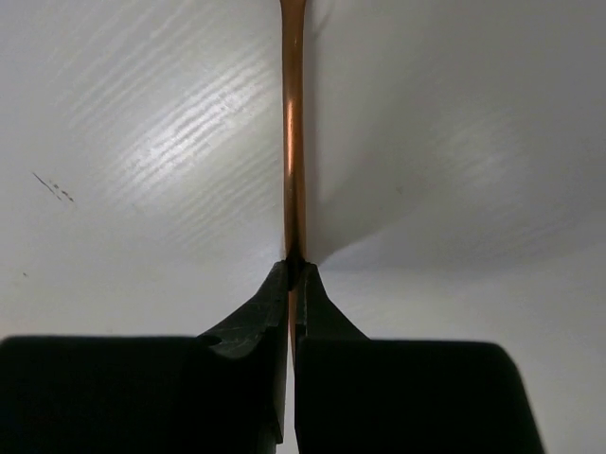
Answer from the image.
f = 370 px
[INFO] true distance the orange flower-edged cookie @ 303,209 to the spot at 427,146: No orange flower-edged cookie visible.
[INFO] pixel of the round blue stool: Not in frame.
